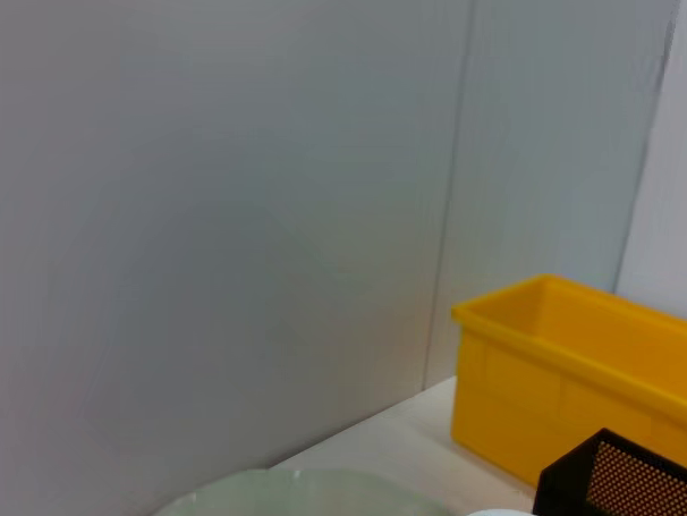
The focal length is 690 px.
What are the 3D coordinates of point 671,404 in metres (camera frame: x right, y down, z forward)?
(0.197, 0.088, 0.424)

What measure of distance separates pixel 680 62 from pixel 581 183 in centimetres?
20.9

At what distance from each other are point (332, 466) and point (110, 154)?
0.292 m

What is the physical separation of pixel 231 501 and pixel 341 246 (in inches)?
7.64

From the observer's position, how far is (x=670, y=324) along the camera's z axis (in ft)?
1.796

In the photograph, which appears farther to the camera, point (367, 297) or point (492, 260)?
point (492, 260)

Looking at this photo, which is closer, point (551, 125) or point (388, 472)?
point (388, 472)

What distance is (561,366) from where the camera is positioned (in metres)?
0.476

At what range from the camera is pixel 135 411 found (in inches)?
16.61

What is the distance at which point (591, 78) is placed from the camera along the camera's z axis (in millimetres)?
716

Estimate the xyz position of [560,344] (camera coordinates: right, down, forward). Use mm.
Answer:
(190, 76, 612)

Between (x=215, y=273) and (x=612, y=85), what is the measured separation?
0.526 m

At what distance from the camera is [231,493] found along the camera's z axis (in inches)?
16.27

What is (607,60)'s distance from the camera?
2.397 ft

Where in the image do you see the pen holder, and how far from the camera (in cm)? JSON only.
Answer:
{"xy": [621, 481], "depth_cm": 40.0}

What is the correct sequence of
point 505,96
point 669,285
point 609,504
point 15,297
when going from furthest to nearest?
point 669,285
point 505,96
point 609,504
point 15,297

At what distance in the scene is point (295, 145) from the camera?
45.2 cm

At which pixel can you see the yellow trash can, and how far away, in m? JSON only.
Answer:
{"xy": [565, 380], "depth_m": 0.477}

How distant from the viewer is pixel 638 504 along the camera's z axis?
0.394 meters
